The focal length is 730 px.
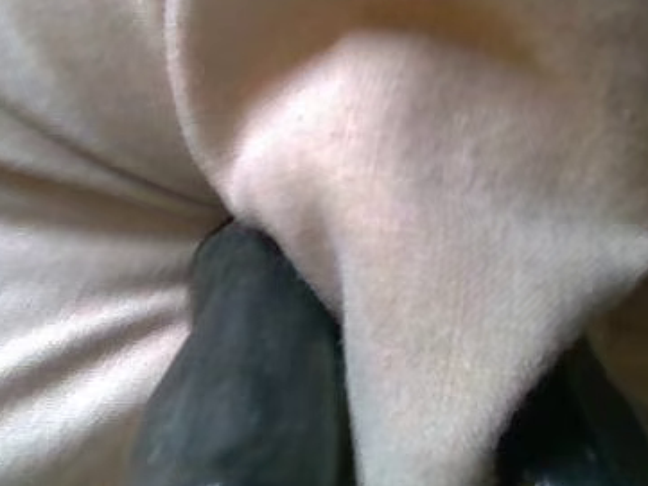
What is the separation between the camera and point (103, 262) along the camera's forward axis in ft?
0.307

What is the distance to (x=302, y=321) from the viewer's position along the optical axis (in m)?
0.062

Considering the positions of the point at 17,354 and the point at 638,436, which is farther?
the point at 17,354

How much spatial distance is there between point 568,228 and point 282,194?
0.024 metres

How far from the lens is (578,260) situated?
0.054 metres

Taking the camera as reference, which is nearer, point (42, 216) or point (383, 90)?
point (383, 90)

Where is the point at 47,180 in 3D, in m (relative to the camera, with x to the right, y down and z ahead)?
(-0.034, -0.008, 0.089)

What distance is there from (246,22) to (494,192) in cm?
2.5

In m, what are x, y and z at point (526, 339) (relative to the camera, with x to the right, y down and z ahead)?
(0.015, 0.007, 0.054)

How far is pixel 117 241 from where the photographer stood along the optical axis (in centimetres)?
9.3

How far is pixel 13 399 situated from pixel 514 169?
7.1cm

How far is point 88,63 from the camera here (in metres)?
0.076

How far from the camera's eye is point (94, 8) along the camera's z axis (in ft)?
0.229

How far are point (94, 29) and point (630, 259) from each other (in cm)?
5.5

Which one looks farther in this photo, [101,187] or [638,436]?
[101,187]

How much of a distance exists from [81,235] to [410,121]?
5.5 centimetres

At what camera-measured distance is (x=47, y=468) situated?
0.094 m

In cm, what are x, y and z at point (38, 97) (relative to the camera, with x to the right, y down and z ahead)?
(-3.3, -1.7, 8.2)

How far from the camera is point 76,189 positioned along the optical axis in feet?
0.295

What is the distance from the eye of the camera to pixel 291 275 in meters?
0.065
